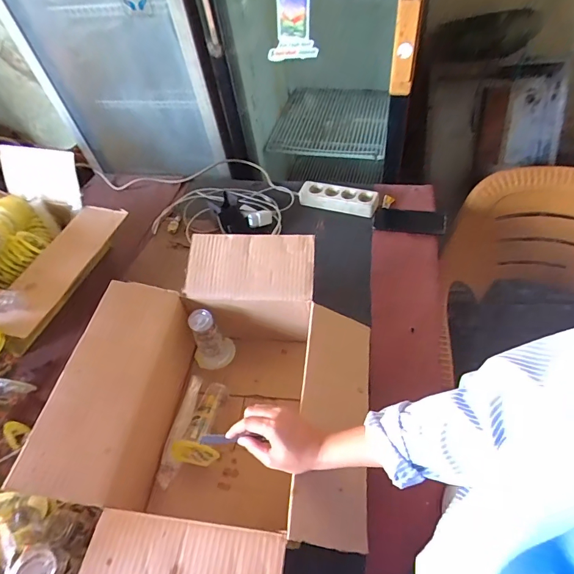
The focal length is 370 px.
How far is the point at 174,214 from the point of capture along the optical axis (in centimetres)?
100.0

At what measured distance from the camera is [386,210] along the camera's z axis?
0.95 meters

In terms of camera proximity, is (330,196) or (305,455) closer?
(305,455)

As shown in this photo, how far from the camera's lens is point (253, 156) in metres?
1.18

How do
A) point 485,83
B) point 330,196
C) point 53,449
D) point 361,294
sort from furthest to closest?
point 485,83, point 330,196, point 361,294, point 53,449

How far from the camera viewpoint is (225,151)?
3.653 ft

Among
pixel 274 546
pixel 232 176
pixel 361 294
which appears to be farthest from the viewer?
pixel 232 176

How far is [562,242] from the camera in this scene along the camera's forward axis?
1.04 metres

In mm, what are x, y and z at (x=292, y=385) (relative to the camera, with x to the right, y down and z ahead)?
(9, 177, 670)

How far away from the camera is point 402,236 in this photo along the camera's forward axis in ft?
2.88

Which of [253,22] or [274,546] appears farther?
[253,22]

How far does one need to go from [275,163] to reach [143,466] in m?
1.05

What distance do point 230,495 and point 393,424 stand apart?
0.31 meters

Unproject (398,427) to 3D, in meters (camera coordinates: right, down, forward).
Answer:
(0.123, 0.155, 0.412)

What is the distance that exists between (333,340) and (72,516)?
1.432 feet

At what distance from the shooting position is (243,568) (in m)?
0.41

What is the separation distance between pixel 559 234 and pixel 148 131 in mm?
1248

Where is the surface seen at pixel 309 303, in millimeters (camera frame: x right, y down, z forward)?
(39, 27, 633)

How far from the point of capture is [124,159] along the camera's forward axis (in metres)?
1.25

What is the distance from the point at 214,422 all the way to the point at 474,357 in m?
0.78

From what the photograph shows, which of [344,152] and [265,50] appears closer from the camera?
[265,50]

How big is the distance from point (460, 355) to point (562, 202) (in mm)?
499
